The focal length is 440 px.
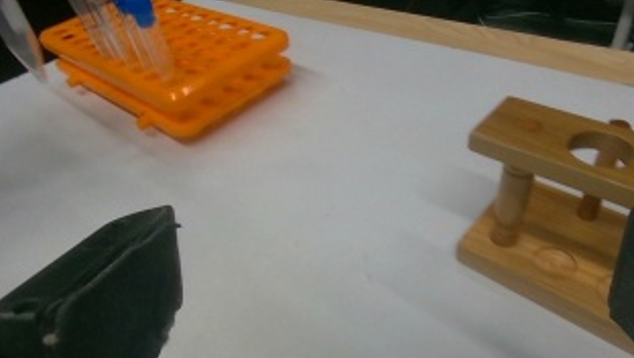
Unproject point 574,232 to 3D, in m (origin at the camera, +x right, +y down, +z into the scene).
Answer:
(0.131, 0.027, 0.214)

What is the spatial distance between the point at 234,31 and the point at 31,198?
0.208m

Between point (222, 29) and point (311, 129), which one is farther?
point (222, 29)

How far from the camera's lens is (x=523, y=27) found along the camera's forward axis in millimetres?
1756

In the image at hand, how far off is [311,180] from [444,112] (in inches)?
4.66

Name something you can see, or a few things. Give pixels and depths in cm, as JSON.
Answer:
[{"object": "orange rack", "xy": [212, 57], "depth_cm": 36.4}, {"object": "wooden rack", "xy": [610, 180], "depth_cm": 14.5}]

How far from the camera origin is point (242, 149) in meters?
0.342

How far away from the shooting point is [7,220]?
1.059 ft

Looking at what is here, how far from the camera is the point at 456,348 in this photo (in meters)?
0.196

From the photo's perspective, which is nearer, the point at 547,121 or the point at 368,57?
the point at 547,121

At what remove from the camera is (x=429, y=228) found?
25.2cm

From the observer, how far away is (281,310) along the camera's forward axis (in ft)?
0.750

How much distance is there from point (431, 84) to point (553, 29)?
1658 millimetres

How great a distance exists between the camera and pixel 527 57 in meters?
0.418

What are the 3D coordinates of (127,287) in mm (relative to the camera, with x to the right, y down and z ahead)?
(-29, 17, 69)

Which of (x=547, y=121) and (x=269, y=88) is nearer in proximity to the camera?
(x=547, y=121)

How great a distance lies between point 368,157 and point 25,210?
0.248 metres

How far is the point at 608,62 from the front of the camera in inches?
15.35
